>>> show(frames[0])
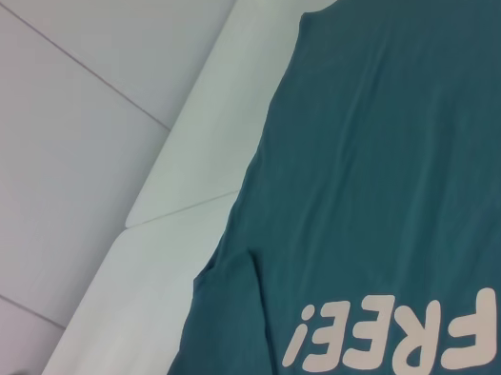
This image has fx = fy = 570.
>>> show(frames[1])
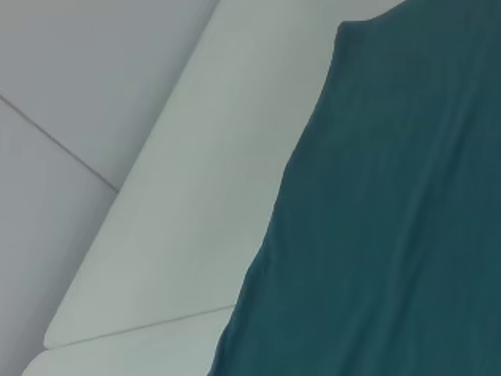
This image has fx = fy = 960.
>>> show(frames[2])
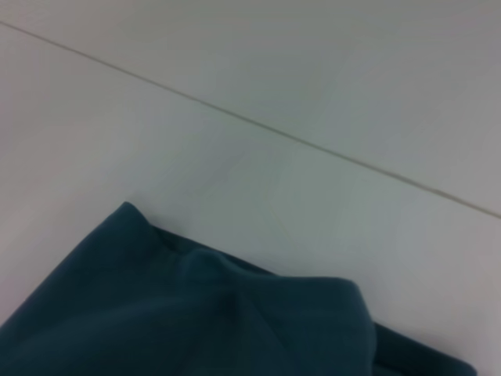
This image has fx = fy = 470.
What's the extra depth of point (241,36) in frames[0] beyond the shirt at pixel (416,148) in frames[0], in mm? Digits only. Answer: 557
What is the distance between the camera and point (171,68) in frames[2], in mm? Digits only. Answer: 439
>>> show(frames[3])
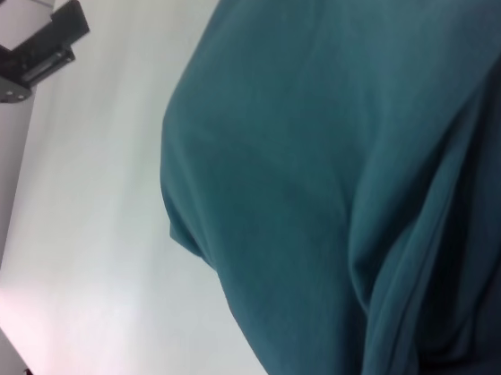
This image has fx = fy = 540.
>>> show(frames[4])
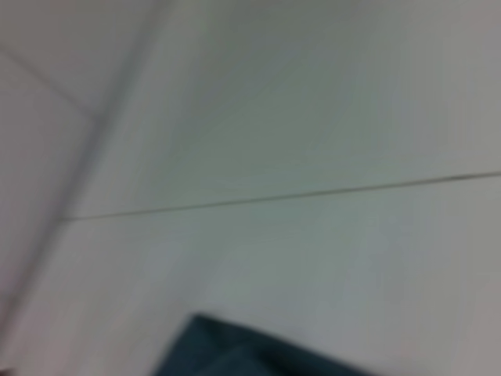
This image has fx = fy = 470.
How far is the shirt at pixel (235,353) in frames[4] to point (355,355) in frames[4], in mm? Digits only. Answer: 114
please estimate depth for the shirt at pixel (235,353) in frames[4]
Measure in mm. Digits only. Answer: 422
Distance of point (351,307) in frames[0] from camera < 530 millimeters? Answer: Yes.
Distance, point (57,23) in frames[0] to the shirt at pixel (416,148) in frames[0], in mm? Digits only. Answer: 709
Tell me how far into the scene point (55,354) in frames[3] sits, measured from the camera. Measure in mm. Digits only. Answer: 546
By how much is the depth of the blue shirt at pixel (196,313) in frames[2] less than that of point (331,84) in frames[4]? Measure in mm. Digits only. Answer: 263
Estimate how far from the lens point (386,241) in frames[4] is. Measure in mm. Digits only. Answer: 392
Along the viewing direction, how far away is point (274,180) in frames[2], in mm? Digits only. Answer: 344
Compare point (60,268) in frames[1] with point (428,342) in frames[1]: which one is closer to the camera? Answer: point (428,342) in frames[1]
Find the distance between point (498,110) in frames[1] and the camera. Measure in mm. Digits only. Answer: 614
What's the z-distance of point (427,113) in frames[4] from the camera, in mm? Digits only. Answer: 435
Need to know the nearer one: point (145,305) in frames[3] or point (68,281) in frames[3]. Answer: point (145,305) in frames[3]
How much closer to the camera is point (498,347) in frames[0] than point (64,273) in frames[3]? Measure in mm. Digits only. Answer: 238
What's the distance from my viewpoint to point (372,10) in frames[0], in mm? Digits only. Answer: 672
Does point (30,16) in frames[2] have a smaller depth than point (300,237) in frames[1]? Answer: Yes.
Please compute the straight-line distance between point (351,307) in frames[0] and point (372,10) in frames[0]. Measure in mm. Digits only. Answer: 396
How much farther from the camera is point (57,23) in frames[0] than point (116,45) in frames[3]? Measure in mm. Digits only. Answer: 429
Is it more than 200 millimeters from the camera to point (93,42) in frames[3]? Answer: Yes.
